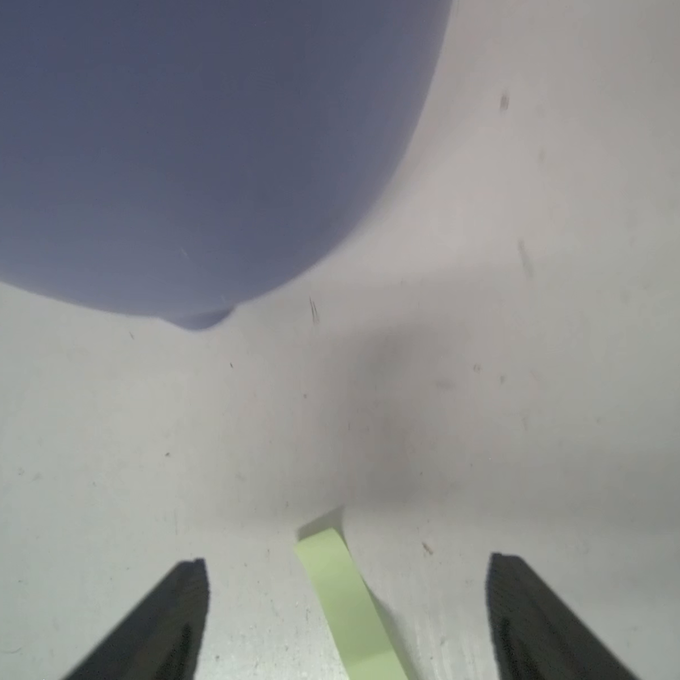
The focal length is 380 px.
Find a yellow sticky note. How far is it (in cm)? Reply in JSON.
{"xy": [366, 653], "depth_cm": 14.5}
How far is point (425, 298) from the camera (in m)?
0.177
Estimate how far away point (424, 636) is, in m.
0.147
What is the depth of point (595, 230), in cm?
17.6
